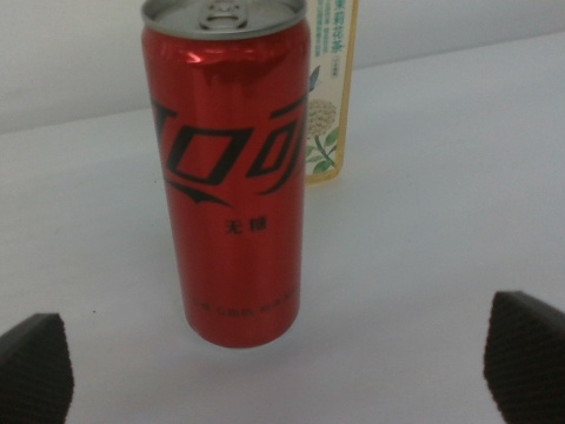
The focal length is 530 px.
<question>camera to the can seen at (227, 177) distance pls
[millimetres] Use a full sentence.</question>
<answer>The picture puts the can seen at (227, 177) at a depth of 190 millimeters.</answer>
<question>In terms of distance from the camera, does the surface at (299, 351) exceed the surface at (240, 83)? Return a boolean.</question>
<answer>true</answer>
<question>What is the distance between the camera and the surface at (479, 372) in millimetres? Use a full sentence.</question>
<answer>Seen from the camera, the surface at (479, 372) lies at a depth of 247 millimeters.</answer>
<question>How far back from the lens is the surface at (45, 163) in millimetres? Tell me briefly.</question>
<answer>The depth of the surface at (45, 163) is 390 millimeters.</answer>
